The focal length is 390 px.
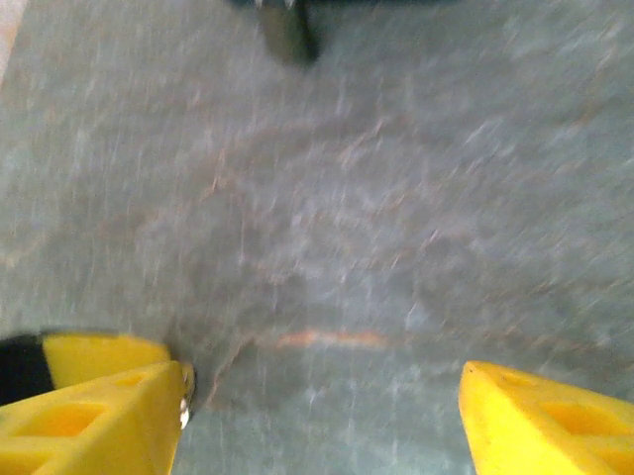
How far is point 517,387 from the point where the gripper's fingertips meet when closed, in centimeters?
4.3

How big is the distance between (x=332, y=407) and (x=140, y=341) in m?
0.124

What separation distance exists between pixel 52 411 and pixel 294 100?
0.177m

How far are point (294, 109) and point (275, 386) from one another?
0.463 feet

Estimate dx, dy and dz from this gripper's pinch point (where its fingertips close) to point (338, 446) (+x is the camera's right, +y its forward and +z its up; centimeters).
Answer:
(0.7, 6.7, -5.3)

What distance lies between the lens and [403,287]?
0.158m

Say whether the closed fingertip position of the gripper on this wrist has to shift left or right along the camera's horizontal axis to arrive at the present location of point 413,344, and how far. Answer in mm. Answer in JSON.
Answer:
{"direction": "right", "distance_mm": 36}

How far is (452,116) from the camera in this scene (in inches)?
6.30

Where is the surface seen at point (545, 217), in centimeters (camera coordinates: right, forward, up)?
(7.9, 13.5, 0.6)

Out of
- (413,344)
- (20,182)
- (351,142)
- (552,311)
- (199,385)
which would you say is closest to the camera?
(552,311)

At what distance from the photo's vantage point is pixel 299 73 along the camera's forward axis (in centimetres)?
21.0

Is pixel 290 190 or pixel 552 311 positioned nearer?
pixel 552 311

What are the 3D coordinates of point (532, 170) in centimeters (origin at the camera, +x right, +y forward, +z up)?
(7.7, 14.0, 2.3)

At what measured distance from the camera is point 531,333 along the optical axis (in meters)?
0.131

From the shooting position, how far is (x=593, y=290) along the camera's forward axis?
0.406 ft

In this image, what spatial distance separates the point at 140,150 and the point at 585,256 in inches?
10.91

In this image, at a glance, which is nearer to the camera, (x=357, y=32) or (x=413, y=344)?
(x=413, y=344)

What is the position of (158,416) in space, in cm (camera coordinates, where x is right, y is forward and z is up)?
(-3.4, 8.1, -3.8)

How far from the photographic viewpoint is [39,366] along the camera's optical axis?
0.639 feet

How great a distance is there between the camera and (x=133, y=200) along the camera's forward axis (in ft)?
0.901

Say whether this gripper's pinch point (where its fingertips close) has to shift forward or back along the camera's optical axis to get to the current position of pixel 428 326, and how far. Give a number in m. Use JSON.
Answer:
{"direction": "forward", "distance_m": 0.056}

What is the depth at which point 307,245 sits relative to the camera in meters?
0.187

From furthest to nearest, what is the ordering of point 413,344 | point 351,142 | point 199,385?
point 199,385 > point 351,142 > point 413,344

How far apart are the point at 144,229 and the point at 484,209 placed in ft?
0.705

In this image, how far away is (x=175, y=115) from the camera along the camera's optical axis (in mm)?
265

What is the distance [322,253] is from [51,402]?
0.123m
